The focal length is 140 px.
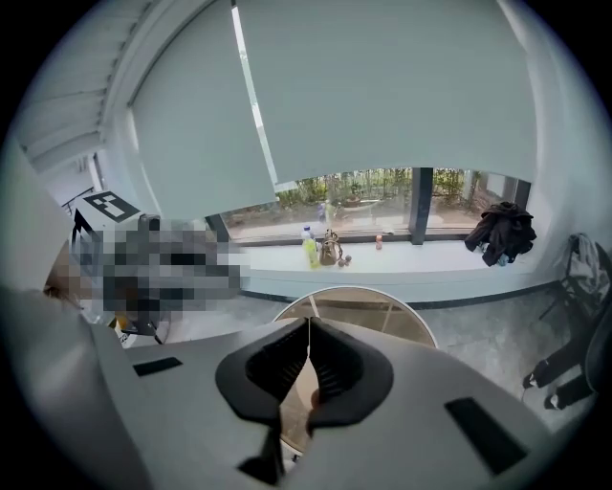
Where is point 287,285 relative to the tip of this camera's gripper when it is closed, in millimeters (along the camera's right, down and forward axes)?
(-149, 251, 985)

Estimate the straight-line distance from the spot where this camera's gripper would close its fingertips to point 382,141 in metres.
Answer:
0.868

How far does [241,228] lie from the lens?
1.457 meters

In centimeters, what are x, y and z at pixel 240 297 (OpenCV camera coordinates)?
(-72.4, 54.8, 143.5)

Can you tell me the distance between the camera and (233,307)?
133.7cm

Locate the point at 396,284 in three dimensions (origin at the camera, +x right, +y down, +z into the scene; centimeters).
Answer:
(54.5, 23.4, 78.9)

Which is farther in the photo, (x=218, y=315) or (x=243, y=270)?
(x=218, y=315)

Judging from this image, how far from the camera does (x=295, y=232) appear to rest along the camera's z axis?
1.280 metres

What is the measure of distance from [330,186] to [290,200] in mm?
343

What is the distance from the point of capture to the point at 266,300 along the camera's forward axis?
1335mm

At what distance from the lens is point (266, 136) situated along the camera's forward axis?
0.732 metres

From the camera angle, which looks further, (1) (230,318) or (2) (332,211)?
(1) (230,318)

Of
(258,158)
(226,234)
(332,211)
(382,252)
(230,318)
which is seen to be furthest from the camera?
(226,234)

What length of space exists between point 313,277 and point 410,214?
0.815m

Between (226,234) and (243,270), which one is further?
(226,234)

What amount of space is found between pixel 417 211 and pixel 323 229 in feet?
2.322

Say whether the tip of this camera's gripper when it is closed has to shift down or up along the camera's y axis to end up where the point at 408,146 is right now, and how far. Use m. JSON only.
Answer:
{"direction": "up", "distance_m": 0.570}

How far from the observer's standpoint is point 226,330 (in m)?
1.136

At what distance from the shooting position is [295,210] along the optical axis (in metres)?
1.175

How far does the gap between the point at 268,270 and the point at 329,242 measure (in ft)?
1.648

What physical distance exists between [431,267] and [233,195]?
145.2 cm

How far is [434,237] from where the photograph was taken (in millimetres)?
864

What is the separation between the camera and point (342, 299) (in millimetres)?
639

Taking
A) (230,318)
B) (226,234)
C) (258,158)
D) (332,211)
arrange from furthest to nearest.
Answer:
1. (226,234)
2. (230,318)
3. (332,211)
4. (258,158)

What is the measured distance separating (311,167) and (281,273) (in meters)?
0.724

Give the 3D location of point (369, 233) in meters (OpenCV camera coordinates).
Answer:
(0.467, -0.094, 1.033)

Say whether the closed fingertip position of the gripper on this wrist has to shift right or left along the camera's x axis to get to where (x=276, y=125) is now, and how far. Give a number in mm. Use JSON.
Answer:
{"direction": "left", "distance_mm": 170}
